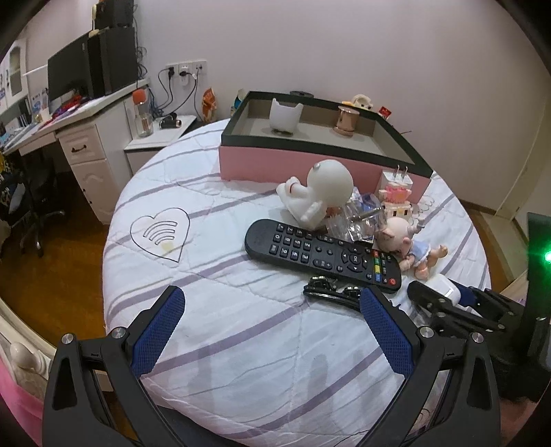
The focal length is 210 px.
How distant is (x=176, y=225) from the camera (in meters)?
0.192

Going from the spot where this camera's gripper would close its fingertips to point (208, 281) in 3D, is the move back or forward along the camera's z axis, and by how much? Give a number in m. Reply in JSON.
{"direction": "forward", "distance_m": 0.029}

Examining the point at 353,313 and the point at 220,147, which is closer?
the point at 353,313

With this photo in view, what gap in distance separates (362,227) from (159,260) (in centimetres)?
18.5

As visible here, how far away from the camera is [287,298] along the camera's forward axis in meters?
0.157

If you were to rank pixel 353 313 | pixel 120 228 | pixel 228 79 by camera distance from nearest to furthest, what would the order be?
1. pixel 353 313
2. pixel 120 228
3. pixel 228 79

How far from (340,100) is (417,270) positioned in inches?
46.41

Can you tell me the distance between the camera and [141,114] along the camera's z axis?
805 mm

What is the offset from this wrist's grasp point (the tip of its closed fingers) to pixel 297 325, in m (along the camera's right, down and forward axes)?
(0.020, 0.038, 0.012)

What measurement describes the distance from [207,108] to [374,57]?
0.986m

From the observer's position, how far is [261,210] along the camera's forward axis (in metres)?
0.218

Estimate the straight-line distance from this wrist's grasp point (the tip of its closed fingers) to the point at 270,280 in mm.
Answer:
37

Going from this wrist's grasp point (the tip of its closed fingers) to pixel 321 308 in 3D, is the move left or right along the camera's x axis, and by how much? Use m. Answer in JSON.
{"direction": "right", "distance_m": 0.040}

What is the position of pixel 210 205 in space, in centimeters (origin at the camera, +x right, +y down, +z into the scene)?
(-6.3, -2.2, 21.6)

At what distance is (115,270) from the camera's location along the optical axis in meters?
0.154

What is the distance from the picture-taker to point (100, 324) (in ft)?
2.202

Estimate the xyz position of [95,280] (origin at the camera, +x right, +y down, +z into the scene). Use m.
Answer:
(-0.923, 0.288, 0.809)

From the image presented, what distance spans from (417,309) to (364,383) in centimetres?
8.8

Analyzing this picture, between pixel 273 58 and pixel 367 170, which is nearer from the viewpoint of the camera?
pixel 367 170

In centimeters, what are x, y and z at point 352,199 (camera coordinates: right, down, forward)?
(8.8, -2.9, 21.6)

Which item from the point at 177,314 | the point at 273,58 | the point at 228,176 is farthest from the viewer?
the point at 273,58

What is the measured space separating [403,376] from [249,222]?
19.8cm

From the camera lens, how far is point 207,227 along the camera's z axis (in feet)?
0.641

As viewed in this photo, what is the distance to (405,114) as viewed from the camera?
103.3cm

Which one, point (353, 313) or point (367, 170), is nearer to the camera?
point (353, 313)

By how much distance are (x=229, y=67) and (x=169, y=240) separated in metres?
1.131

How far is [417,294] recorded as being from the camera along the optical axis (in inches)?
5.87
